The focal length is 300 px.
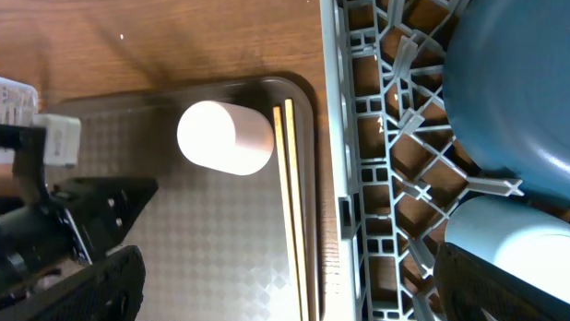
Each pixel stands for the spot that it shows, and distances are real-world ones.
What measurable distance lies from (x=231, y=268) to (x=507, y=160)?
0.911ft

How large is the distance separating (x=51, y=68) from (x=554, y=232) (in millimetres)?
585

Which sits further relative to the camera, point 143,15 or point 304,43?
point 143,15

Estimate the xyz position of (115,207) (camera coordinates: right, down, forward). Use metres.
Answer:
(-0.161, 0.044, 0.281)

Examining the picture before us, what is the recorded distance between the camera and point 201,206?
0.350 metres

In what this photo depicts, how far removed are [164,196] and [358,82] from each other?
261 mm

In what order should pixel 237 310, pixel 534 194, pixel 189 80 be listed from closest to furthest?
1. pixel 534 194
2. pixel 237 310
3. pixel 189 80

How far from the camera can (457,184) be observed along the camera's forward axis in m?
0.276

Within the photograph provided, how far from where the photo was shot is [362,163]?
292mm

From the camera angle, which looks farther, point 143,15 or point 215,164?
point 143,15

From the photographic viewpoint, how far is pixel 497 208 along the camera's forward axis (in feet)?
0.695

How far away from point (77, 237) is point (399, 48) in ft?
1.041

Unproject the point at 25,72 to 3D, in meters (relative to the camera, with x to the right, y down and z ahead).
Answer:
(-0.393, -0.133, 0.445)

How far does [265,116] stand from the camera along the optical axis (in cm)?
33.2

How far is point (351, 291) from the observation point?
207 millimetres

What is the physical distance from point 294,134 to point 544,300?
0.266 m

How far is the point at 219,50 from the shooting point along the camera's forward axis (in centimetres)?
35.4

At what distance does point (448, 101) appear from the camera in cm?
23.2

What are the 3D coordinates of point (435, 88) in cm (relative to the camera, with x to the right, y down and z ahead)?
(13.8, -6.6, 27.5)

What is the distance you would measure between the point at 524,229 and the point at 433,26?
201 mm

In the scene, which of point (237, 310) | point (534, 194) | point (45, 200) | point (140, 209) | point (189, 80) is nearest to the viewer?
point (534, 194)

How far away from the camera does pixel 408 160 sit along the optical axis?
29.0 centimetres

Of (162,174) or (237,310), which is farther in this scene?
(162,174)
